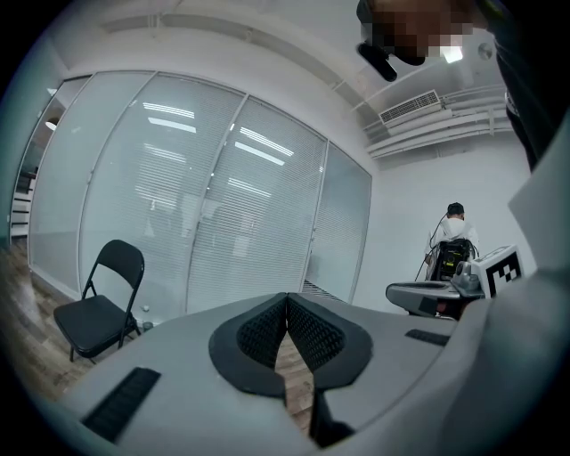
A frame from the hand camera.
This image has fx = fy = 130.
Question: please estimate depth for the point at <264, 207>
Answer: 47.0 in

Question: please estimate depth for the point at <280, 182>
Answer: 49.4 in

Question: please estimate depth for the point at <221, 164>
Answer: 39.2 in

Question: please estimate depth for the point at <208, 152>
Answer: 36.7 in

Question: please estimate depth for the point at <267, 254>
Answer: 47.7 in

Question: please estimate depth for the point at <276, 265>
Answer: 49.4 in

